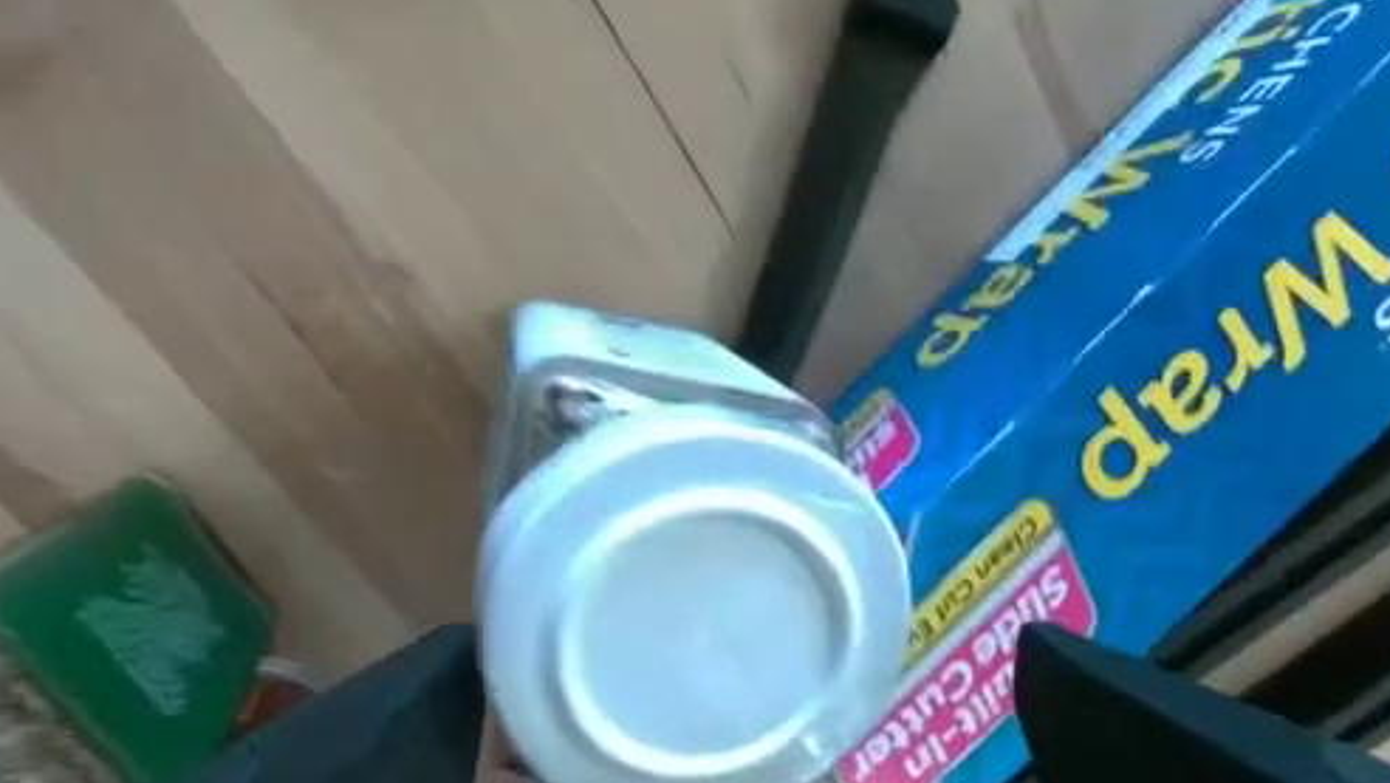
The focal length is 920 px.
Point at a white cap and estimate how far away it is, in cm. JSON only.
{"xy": [693, 580], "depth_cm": 9.2}
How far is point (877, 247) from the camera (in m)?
0.195
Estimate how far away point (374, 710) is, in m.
0.081
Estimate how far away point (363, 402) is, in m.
0.186
